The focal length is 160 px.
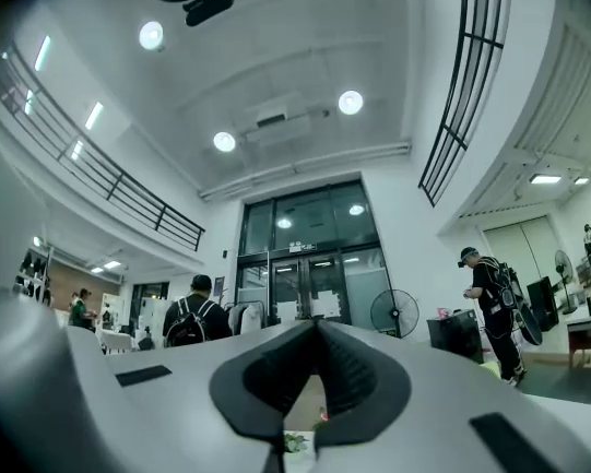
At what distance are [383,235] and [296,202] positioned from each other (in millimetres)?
2832

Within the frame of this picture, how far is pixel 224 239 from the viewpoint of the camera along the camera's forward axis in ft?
16.224

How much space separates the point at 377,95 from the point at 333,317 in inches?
218.04

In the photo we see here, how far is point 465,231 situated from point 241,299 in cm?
602.3

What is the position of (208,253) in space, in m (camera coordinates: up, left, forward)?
(-0.522, 2.715, 4.914)

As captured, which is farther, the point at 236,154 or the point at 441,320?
the point at 236,154

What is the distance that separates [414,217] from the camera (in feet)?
11.172

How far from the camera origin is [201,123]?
13.954 feet

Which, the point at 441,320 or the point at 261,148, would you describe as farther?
the point at 261,148

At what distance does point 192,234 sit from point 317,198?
410.6cm

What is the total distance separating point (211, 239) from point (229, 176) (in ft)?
7.971

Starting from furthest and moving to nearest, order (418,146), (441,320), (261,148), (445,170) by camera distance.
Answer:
(261,148) → (418,146) → (445,170) → (441,320)

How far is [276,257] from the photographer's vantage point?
4397mm

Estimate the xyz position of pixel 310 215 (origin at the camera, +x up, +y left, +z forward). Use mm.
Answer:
(607, -440, 4801)

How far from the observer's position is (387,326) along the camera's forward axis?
2.700 meters

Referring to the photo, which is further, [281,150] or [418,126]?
[281,150]

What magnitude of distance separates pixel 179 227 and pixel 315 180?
168.94 inches

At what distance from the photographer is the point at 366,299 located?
328.9cm

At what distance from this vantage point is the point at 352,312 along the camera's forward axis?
327.1cm

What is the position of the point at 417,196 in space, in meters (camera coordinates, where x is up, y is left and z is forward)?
(1.101, -3.170, 3.599)

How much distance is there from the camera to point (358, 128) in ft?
13.362

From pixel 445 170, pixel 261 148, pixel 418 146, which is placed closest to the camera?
pixel 445 170

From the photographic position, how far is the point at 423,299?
2.622 m
